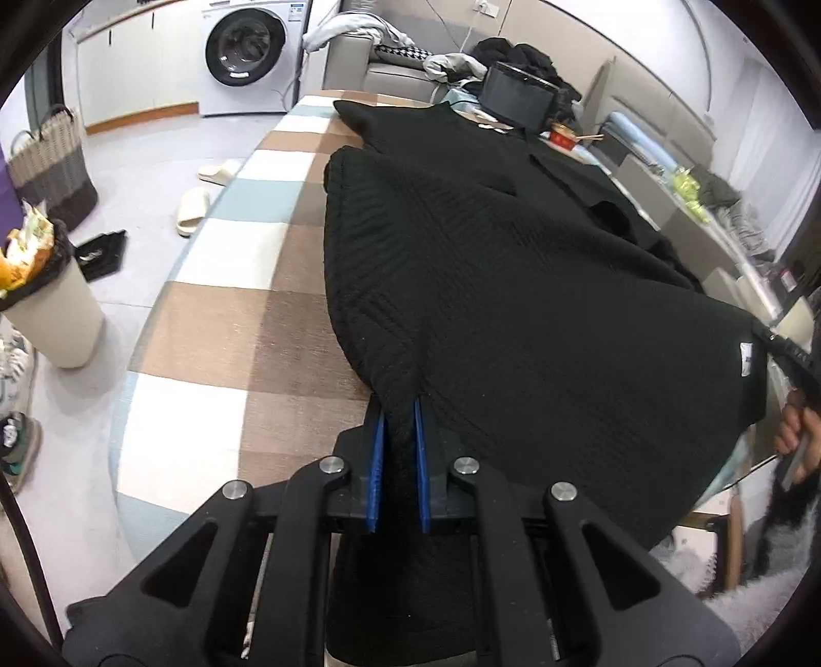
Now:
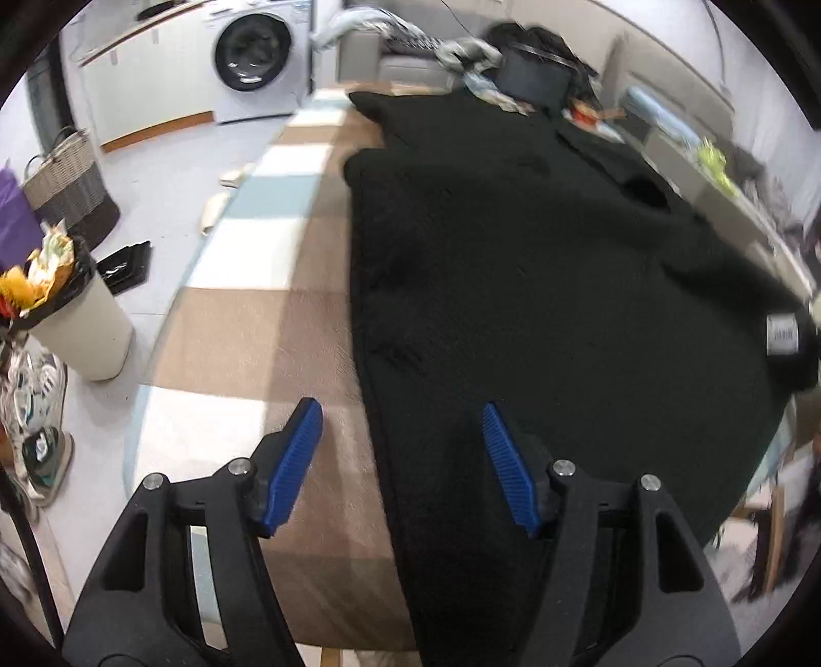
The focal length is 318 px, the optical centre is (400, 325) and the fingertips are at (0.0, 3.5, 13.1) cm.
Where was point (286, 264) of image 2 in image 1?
[268, 266]
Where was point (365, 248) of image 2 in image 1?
[341, 250]
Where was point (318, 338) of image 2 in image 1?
[297, 336]
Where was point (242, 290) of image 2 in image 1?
[227, 288]
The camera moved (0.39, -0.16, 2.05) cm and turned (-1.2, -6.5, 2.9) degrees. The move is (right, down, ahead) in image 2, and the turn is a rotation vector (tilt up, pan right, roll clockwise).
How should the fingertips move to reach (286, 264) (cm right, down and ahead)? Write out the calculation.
Same point in image 1: (268, 266)
Lens distortion: too large to triangulate
Depth ≈ 20.5 cm
Right of the camera ≈ -7.8 cm
Down from the camera ≈ -4.2 cm
From the fingertips = (right, down, depth) - fingertips = (-7.8, -4.2, 20.5) - (0.0, 3.5, 13.1) = (-7.8, -7.7, 7.4) cm
Between the fingers? no
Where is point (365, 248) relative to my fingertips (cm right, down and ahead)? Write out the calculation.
Same point in image 1: (341, 250)
Lens distortion: small
Without the rotation = (341, 250) rotated by (1.2, 6.5, -2.9) degrees = (374, 246)
Disparity in x = 374 - 365 = 9 px, too small to triangulate
Depth ≈ 18.0 cm
Right of the camera ≈ -2.1 cm
Down from the camera ≈ -4.5 cm
From the fingertips = (right, down, depth) - fingertips = (-2.1, -4.5, 18.0) - (0.0, 3.5, 13.1) = (-2.1, -8.0, 4.9) cm
Between the fingers? no
